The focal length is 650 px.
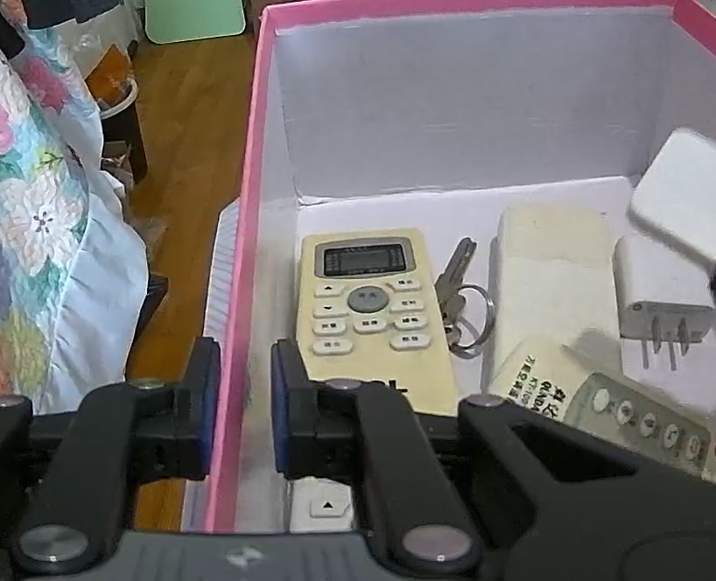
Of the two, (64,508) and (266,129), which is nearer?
(64,508)

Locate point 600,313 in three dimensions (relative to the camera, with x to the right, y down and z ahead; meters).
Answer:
(0.097, 0.011, 0.248)

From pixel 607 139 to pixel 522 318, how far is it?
0.128m

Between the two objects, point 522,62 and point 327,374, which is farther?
point 522,62

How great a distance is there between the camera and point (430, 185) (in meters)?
0.331

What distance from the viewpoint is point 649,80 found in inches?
11.50

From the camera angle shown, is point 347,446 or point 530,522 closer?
point 530,522

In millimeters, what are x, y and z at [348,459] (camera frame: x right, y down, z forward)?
(-1, 26, 97)

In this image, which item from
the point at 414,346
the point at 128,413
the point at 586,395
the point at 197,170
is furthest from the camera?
the point at 197,170

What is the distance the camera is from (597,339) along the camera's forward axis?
0.787 ft

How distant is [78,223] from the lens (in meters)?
0.963

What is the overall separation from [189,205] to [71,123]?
21.15 inches

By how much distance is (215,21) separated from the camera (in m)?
2.170

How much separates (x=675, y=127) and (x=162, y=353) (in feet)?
3.476

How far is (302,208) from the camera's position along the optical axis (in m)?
0.330

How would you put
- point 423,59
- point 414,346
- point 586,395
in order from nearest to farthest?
1. point 586,395
2. point 414,346
3. point 423,59

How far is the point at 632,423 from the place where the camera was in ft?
0.638

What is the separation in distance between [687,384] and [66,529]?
0.240 metres

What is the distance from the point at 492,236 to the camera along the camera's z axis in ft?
1.021

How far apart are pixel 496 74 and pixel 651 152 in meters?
0.106

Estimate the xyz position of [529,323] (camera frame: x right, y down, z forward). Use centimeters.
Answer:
(6.7, 1.4, 24.8)

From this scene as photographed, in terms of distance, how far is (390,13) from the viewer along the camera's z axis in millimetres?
265

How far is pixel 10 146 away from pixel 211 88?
1.171 metres
